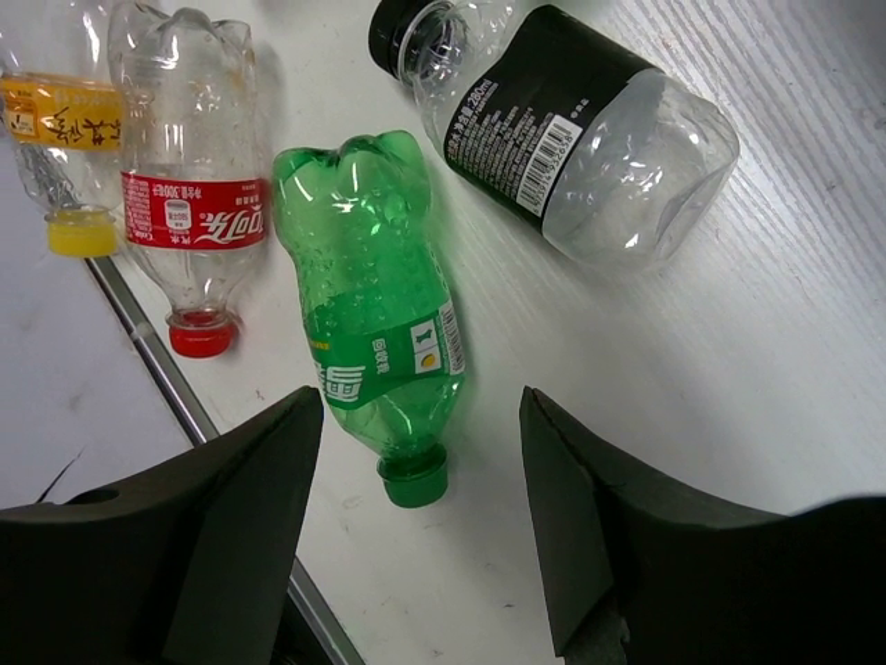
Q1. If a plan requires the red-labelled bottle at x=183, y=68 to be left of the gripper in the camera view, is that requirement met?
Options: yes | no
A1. yes

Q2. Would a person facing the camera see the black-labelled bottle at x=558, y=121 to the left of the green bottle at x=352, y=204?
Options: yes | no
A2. yes

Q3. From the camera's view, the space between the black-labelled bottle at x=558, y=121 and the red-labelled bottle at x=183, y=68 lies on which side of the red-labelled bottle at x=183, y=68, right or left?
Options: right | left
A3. right

